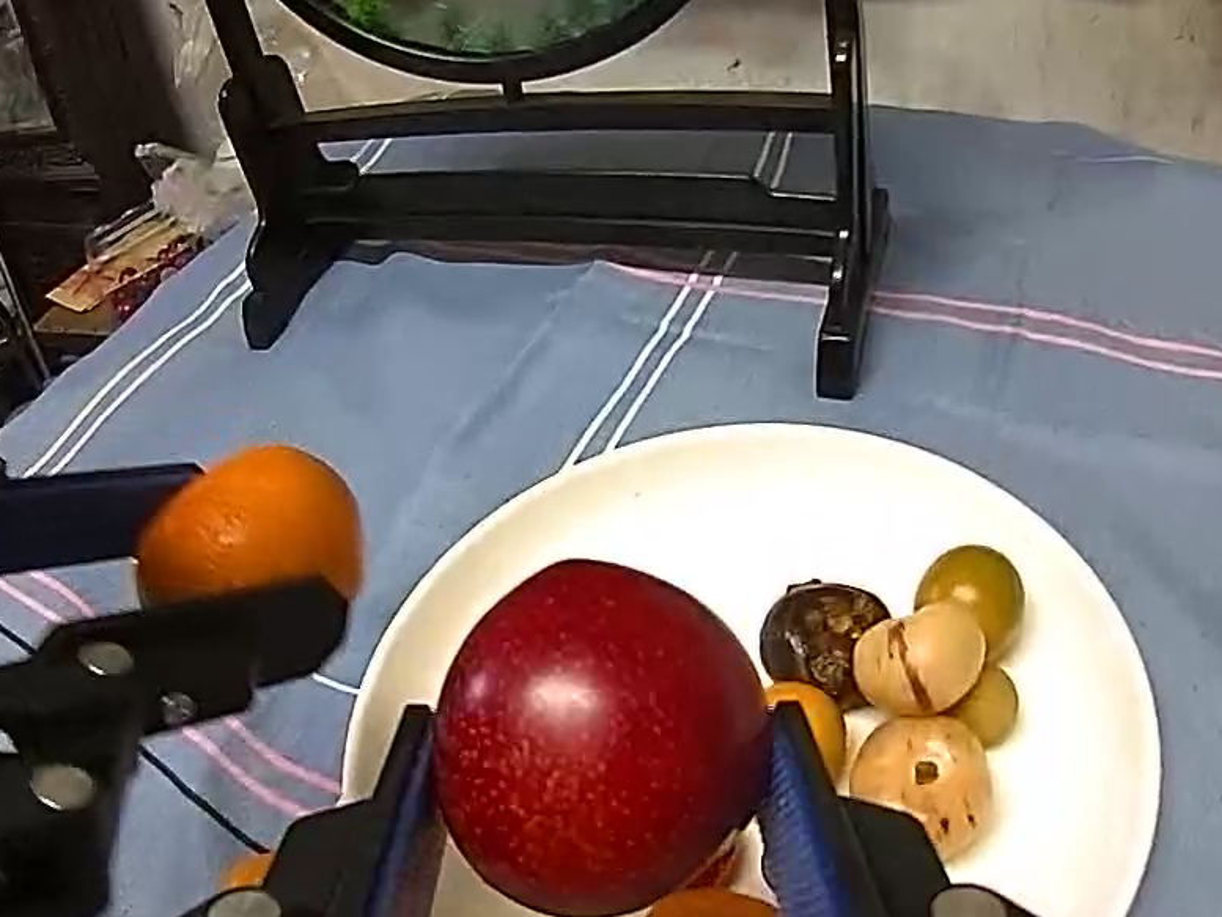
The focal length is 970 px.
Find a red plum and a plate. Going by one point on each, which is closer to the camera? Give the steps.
Red plum: at (599, 735), depth ≈ 9.9 cm
Plate: at (1095, 829), depth ≈ 24.6 cm
Depths: 9.9 < 24.6
Closer: red plum
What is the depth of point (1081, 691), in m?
0.278
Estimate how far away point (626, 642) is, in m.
0.104
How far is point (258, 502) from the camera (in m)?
0.156
